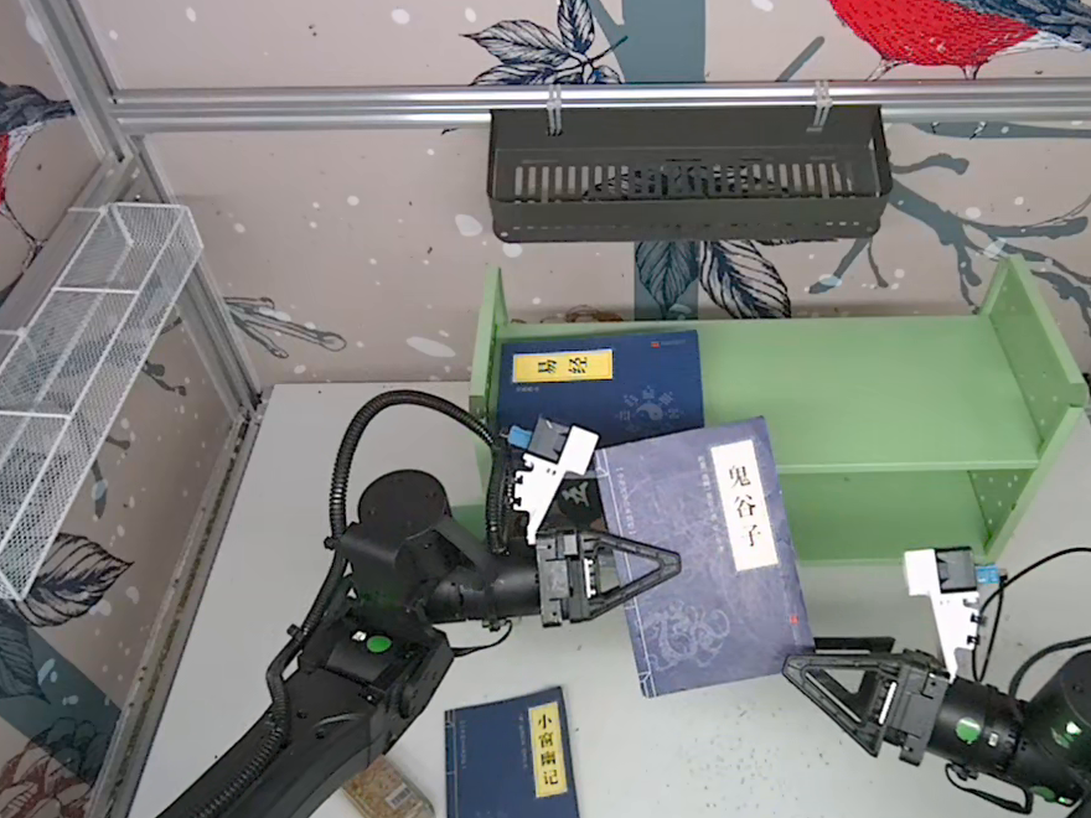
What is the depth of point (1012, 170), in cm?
102.6
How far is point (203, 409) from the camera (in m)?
1.192
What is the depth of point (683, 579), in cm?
65.3
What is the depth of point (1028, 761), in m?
0.586
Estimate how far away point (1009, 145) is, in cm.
101.3
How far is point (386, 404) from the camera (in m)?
0.593
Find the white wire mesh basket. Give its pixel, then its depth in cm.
(19, 461), 74.9 cm
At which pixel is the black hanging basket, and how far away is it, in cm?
(817, 170), 94.9 cm
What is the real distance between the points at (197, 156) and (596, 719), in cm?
75.4
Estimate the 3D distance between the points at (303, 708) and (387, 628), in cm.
8.0
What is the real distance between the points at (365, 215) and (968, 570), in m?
0.802
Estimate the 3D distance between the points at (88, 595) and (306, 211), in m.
0.488
